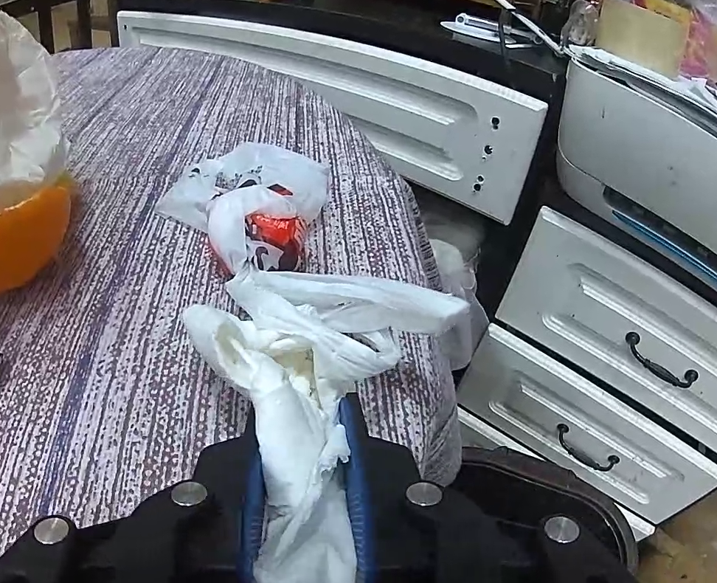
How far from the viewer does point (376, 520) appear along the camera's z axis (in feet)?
0.244

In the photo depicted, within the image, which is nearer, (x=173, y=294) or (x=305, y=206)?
(x=173, y=294)

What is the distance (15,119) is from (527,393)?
620 mm

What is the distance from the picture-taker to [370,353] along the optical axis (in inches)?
4.98

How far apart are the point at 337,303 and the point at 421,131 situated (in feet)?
1.309

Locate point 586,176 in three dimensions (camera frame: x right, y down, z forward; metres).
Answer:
(0.229, -0.113, 0.402)

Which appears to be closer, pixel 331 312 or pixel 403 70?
pixel 331 312

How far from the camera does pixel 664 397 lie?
466 millimetres

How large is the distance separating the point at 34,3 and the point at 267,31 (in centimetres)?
102.6

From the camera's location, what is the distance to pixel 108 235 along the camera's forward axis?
18.7 centimetres

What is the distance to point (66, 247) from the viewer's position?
178mm

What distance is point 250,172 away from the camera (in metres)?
0.205

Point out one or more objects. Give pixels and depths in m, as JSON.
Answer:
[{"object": "white plastic bag", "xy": [306, 381], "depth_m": 0.123}, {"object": "counter", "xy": [129, 411], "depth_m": 0.127}]

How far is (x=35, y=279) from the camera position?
16.1 centimetres

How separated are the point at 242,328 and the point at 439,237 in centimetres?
47.6

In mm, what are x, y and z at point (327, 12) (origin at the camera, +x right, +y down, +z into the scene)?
(-28, -338, 476)

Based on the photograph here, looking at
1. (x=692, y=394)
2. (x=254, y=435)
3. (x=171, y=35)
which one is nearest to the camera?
(x=254, y=435)

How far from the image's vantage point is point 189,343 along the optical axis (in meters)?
0.150
